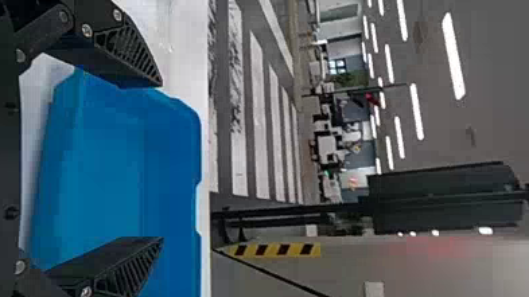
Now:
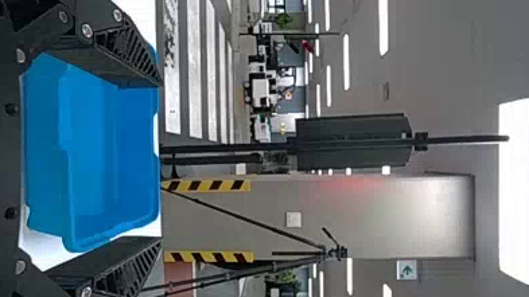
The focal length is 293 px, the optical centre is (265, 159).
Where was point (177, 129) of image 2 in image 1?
[244, 192]
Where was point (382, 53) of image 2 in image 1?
[459, 97]
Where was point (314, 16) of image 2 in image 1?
[376, 71]
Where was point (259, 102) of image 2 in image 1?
[326, 159]
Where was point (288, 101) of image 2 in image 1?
[357, 156]
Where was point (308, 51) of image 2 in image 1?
[373, 105]
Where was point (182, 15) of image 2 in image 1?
[247, 86]
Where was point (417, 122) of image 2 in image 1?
[520, 170]
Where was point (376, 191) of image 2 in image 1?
[479, 257]
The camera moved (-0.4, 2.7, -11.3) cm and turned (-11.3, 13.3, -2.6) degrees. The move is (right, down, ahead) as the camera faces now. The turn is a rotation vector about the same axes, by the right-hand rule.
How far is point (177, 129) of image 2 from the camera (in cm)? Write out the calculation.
Same point in image 1: (244, 192)
Lens distortion: small
Without the rotation = (244, 192) rotated by (11.3, -13.3, 2.6) degrees = (173, 131)
Parallax in x = 173 − 177 = -4 px, too small to triangulate
Estimated depth ≈ 306.0 cm
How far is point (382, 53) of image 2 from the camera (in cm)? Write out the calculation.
Same point in image 1: (459, 97)
Lens distortion: small
Without the rotation = (459, 97) rotated by (11.3, -13.3, 2.6) degrees = (384, 51)
Parallax in x = 384 − 382 = 2 px, too small to triangulate
Estimated depth ≈ 456.9 cm
